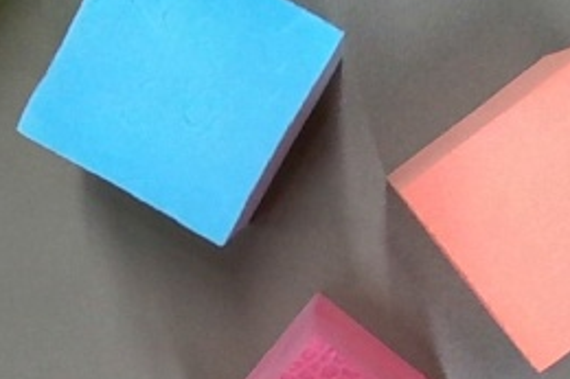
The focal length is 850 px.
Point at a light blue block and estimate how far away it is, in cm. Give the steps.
Position in the image: (180, 88)
Endpoints: (74, 19), (289, 142)
Apparent size = √((289 − 74)² + (142 − 19)²) = 248 px
True size ≈ 6.0 cm
Distance = focal length × true size ÷ apparent size = 850 × 6.0 ÷ 248 = 20.6 cm
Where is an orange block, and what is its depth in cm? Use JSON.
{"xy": [560, 193], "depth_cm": 21.1}
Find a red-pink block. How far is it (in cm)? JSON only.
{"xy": [325, 366], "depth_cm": 21.7}
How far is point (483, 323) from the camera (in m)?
0.278
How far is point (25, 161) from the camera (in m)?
0.269
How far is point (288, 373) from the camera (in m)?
0.218
